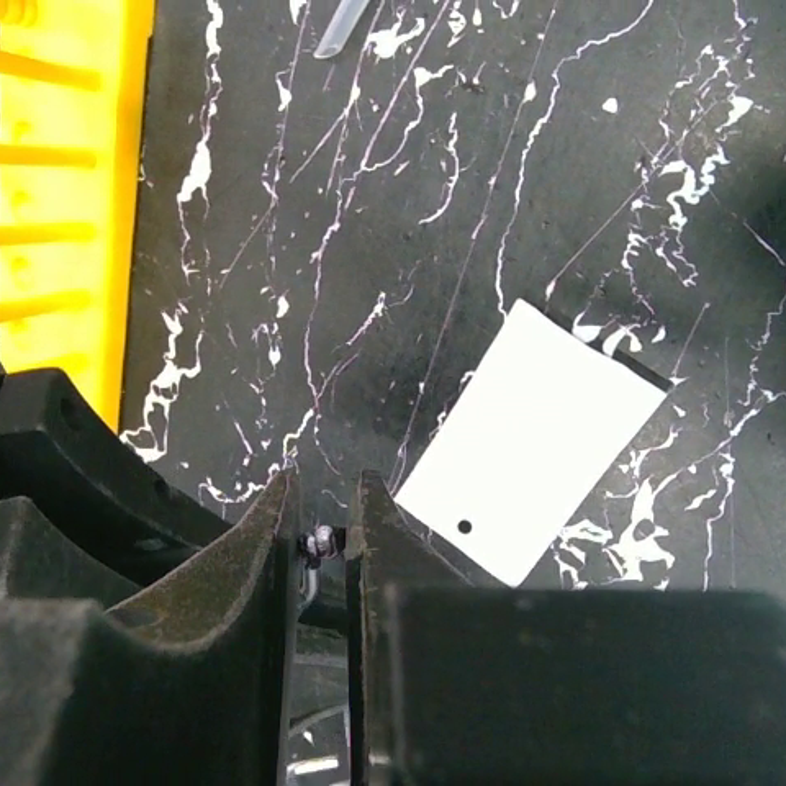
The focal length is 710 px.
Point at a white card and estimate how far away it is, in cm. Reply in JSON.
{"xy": [557, 405], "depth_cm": 25.6}
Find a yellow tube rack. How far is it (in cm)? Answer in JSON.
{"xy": [64, 66], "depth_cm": 28.2}
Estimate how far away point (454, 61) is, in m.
0.243
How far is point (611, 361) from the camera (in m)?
0.243
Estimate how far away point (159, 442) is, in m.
0.355
